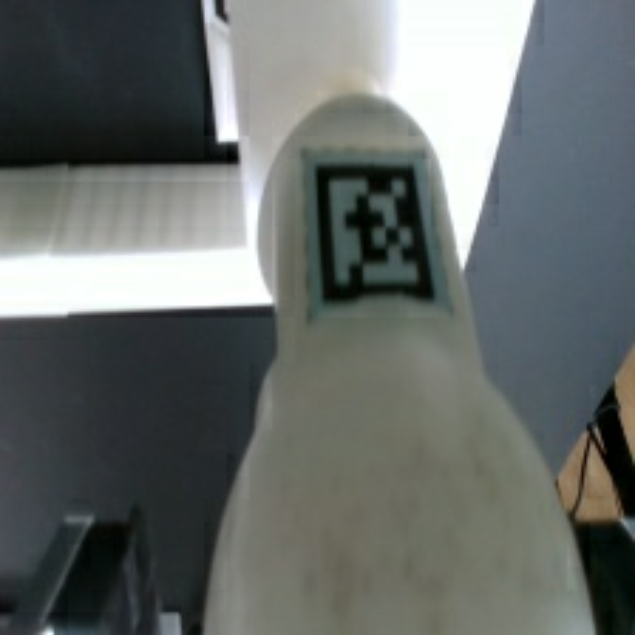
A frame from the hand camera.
distance from camera to the point at [381, 194] in cm?
In camera coordinates, the point at [381, 194] has a depth of 9.1 cm.
Is the point at [60, 375] nearer to the camera than the point at [58, 26], or the other way round?
Of the point at [58, 26] and the point at [60, 375], nearest the camera position is the point at [58, 26].
Is it the point at [109, 276] or the point at [316, 324] that's farther from the camera?
Of the point at [109, 276] and the point at [316, 324], the more distant from the viewpoint is the point at [109, 276].
Is the point at [483, 440] in excess of 3 cm from the lens? Write 1 for yes and 0 for no.
1
Range to the point at [75, 49] in cm?
The camera depth at the point at [75, 49] is 17.1 cm.
Measure the straight-line distance from the point at [316, 324] to the point at [381, 194]. I need it in cm.
The segment joining the point at [316, 324] and the point at [381, 194] has a length of 2.4 cm.
Work out how far the point at [60, 375] is from the point at [58, 26]. I need it in cm.
A straight line from the point at [60, 375] to the point at [58, 26] would be 13.4 cm long.
how far away is the point at [109, 276] from the point at [483, 440]
I need it in cm.
Between the point at [483, 440] and the point at [109, 276], the distance is 16.3 cm.
